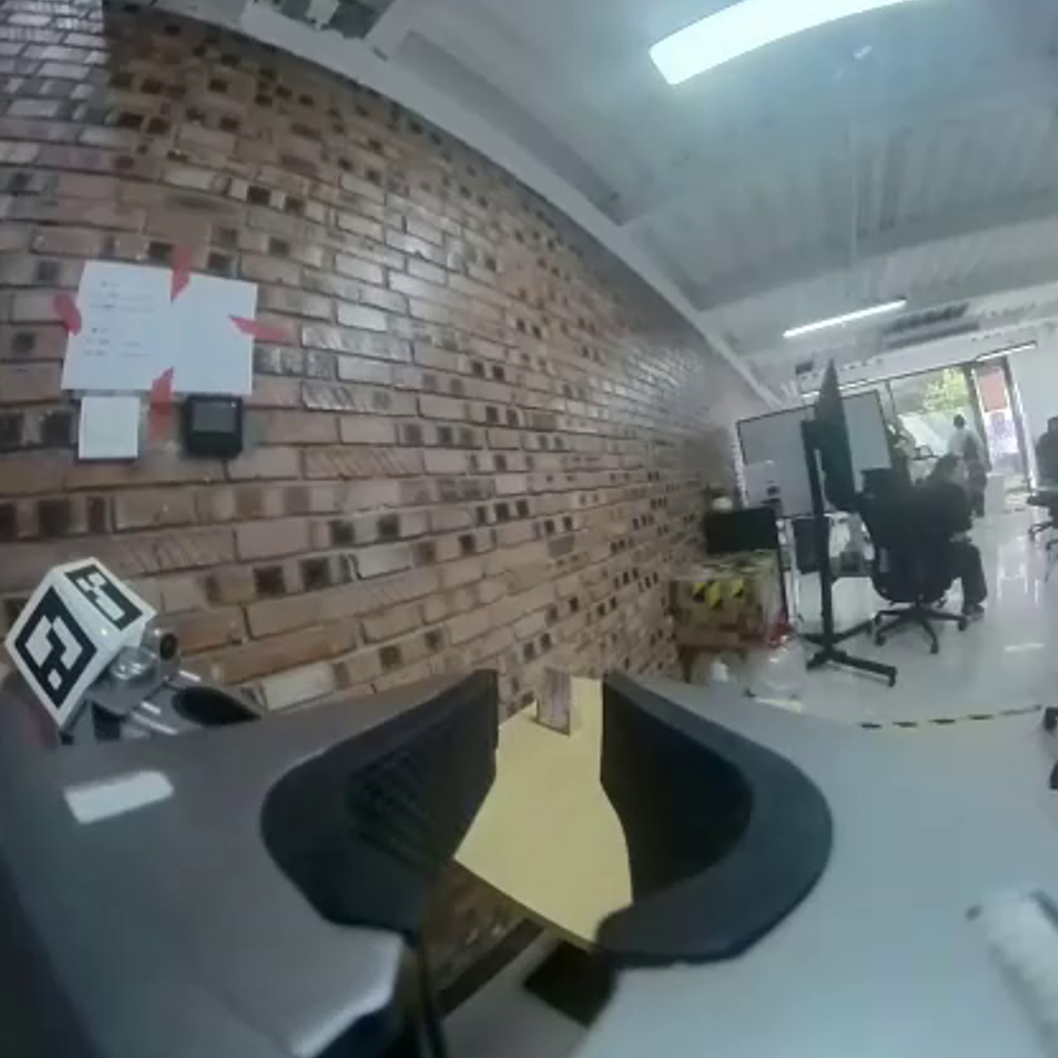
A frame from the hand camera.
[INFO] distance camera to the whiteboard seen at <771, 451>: 2957 mm
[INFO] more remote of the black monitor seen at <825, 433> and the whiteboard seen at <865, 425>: The whiteboard
